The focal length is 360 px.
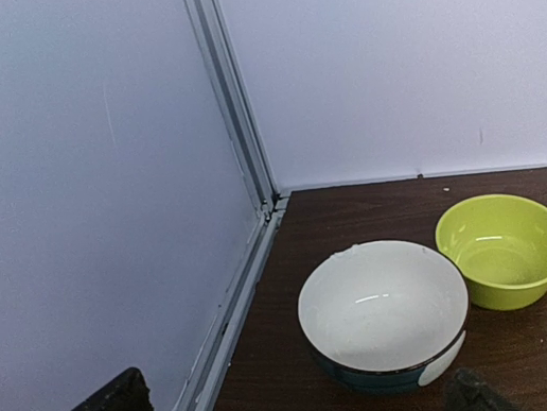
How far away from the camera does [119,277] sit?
0.261m

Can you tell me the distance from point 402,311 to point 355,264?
0.051m

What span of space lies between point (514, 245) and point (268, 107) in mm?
343

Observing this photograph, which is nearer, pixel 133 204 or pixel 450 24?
pixel 133 204

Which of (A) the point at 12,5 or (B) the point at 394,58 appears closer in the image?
(A) the point at 12,5

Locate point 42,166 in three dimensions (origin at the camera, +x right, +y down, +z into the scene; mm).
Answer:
(-153, -26, 202)

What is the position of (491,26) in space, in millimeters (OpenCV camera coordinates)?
(256, -216, 333)

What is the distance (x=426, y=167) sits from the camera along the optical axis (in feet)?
1.498

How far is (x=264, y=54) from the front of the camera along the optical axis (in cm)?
42.8

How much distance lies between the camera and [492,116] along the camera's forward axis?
0.391 m

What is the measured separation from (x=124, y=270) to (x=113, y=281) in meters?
0.016

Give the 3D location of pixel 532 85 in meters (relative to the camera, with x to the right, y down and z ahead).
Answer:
(0.326, -0.154, 0.351)

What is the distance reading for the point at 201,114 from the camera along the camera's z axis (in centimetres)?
40.7

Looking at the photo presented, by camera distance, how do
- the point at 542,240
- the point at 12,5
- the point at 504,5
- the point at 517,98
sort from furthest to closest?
the point at 517,98
the point at 504,5
the point at 542,240
the point at 12,5

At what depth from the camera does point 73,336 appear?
207 mm

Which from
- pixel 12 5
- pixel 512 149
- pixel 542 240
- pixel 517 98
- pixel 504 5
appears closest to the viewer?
pixel 12 5

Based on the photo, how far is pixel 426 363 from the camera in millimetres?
166

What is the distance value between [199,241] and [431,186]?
28.2 cm

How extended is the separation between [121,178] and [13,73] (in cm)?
12.4

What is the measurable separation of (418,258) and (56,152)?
10.46 inches

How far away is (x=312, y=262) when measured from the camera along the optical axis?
1.172 ft

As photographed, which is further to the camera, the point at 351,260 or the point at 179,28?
the point at 179,28

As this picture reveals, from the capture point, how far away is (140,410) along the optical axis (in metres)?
0.088
